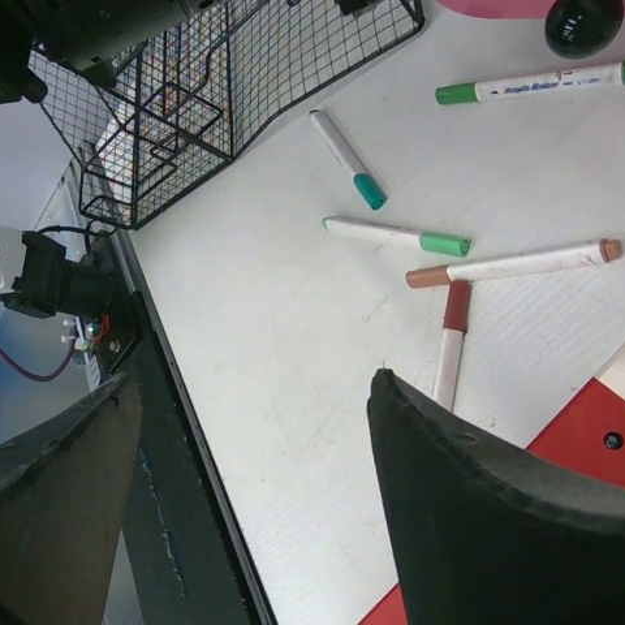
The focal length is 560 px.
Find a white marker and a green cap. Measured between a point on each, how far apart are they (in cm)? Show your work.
White marker: at (366, 185), depth ≈ 41.3 cm
Green cap: at (443, 244), depth ≈ 35.7 cm
Gap in the image plane ≈ 6.3 cm
Depth gap = 41.3 - 35.7 = 5.6 cm
Distance = √(gap in the image plane² + depth gap²) = √(6.3² + 5.6²) = 8.4 cm
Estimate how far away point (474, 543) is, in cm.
7.6
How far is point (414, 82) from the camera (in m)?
0.412
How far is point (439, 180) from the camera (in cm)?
38.0
